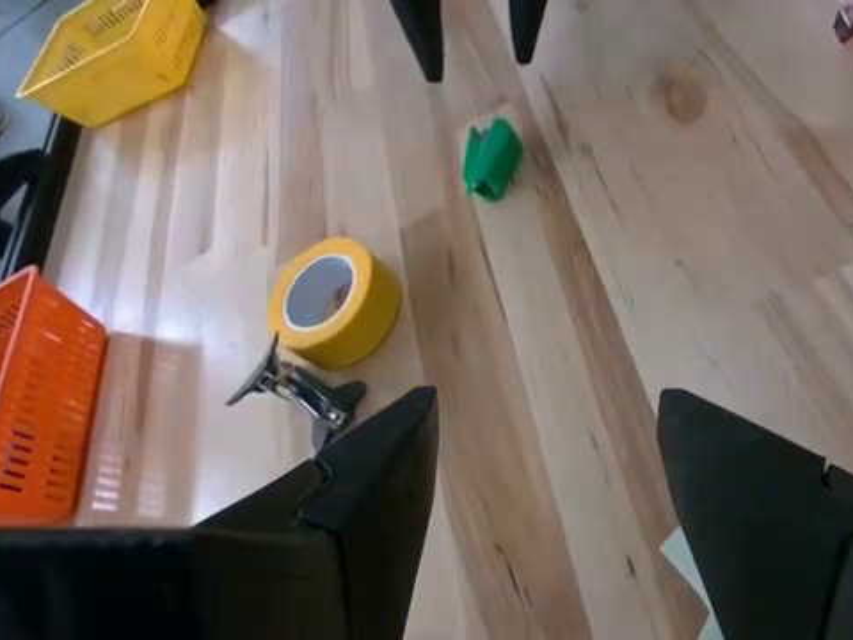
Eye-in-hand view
To place the stapler at the yellow tape roll, which direction across the image would it travel, left or right?
Answer:
Left.
Does 10 cm of forward motion undershoot the yellow tape roll, in terms of where the gripper's fingertips end up? Reply YES or NO.
Answer:
YES.
I need the gripper to get away from the stapler. In the image, should it go down or up?
Answer:
Down.
